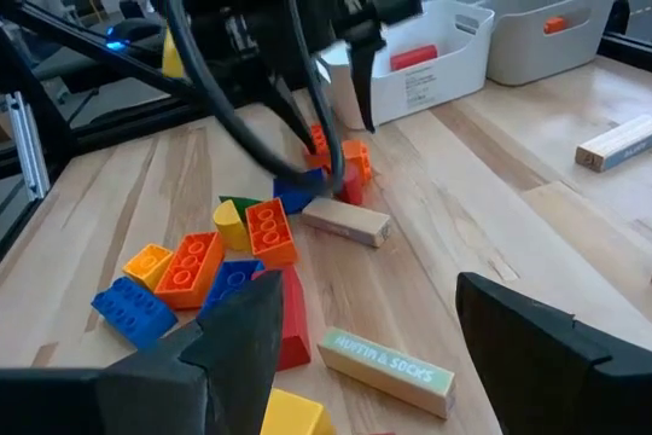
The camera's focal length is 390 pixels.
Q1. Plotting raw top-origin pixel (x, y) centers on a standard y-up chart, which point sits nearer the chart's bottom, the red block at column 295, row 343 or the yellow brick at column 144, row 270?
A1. the yellow brick

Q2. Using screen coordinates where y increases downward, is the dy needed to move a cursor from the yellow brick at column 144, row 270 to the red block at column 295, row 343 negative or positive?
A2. positive

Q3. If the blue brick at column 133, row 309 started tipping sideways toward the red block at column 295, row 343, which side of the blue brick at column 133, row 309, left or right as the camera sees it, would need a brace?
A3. right

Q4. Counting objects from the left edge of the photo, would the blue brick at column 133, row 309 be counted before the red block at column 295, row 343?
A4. yes

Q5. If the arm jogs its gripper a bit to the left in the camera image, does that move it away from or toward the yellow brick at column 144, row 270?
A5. toward

